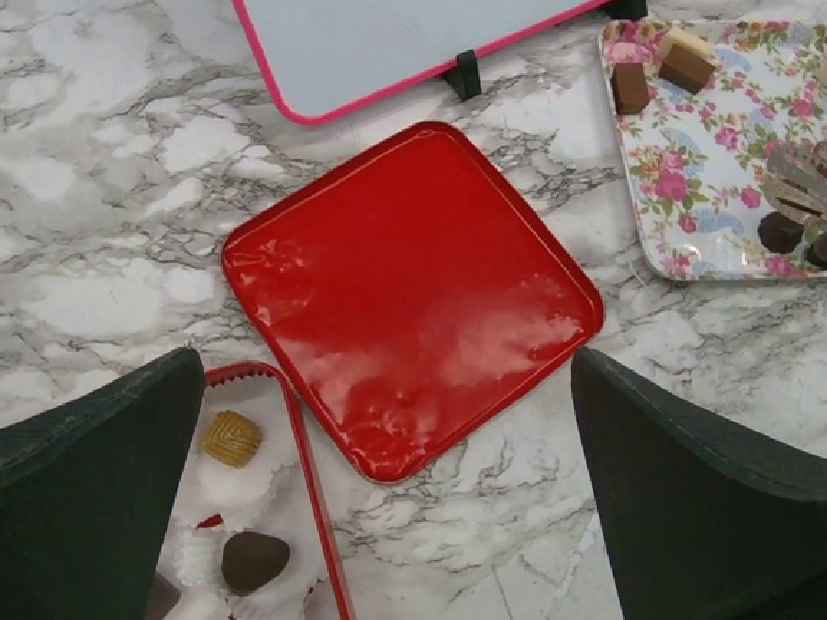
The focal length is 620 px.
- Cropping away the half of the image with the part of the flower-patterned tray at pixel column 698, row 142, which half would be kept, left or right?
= left
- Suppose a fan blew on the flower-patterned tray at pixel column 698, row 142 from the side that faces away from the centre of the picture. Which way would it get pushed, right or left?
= left
